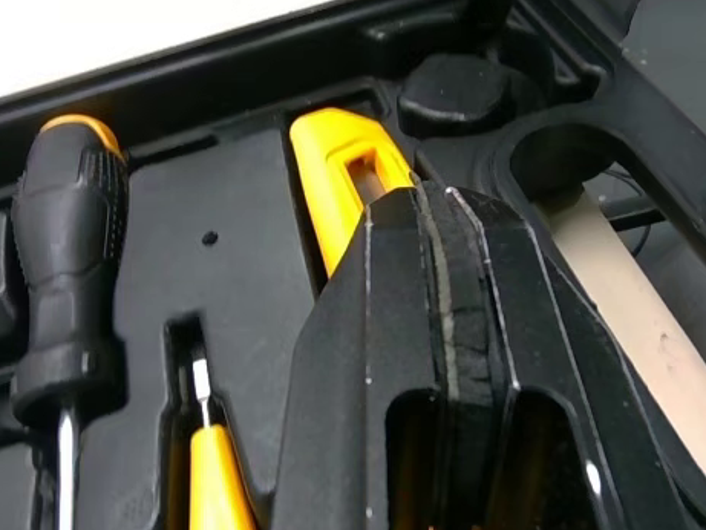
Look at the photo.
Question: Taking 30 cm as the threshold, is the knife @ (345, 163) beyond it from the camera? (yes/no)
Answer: No.

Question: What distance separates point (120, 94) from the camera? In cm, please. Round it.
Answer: Depth: 16 cm.

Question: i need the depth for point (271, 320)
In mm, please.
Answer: 117 mm from the camera.

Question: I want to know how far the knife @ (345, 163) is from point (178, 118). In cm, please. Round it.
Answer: I'd say 6 cm.

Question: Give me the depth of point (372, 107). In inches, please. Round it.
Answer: 7 in, roughly.

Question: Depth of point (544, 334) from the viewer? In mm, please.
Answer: It's roughly 60 mm from the lens.

